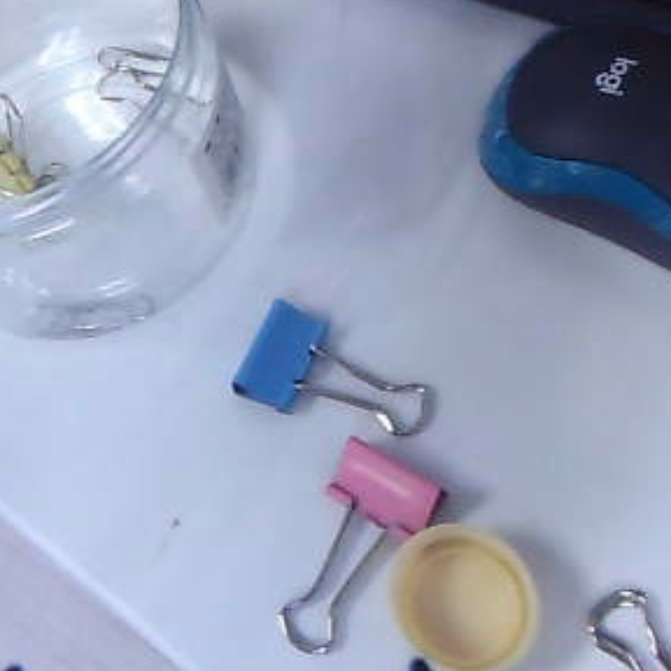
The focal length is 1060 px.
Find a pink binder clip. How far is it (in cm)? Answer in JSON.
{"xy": [371, 483], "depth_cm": 25.2}
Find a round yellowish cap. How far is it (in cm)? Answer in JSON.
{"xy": [464, 595], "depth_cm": 24.1}
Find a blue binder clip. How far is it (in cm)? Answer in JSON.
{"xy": [290, 343], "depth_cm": 27.2}
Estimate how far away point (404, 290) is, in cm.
28.3
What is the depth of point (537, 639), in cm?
23.9
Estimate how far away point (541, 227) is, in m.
0.285
